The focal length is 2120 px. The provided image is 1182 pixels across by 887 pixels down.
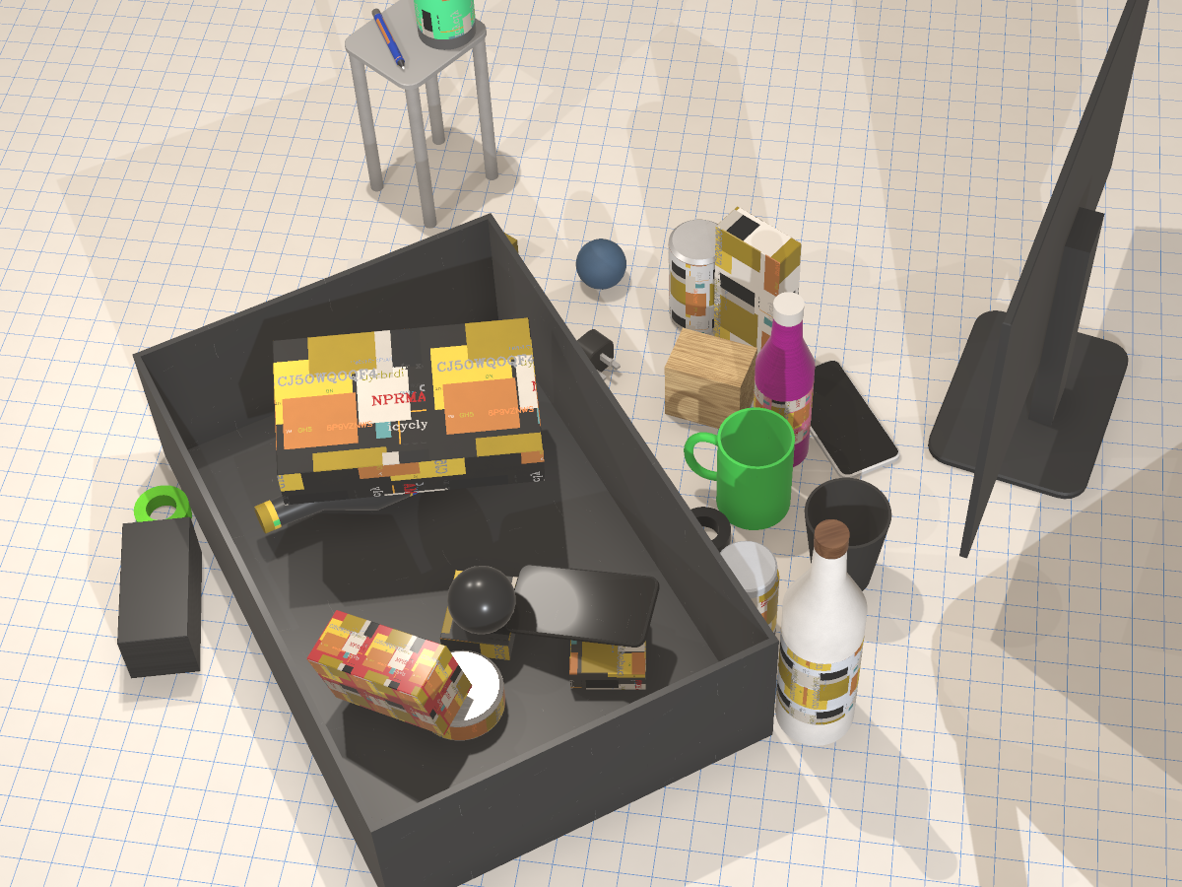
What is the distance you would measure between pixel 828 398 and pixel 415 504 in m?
0.46

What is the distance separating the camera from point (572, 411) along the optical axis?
2.22m

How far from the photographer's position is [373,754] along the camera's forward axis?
2.04m

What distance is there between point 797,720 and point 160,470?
738mm

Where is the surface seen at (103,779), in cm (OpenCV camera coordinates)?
(-46.7, 32.2, 203.4)

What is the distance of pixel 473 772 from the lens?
202.1 cm

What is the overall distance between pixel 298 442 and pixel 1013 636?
0.73m

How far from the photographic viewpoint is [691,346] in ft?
7.32

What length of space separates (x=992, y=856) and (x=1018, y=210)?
0.82 meters

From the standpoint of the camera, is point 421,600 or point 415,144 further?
point 415,144

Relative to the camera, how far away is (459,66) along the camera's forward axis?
8.583ft

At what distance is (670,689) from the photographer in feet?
6.15

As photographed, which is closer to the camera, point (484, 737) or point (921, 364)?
point (484, 737)

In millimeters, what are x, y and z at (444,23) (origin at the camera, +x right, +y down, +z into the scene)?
(-157, -450, 2272)

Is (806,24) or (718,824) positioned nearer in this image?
(718,824)

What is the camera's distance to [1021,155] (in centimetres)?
249.1

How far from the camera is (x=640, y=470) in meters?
2.07
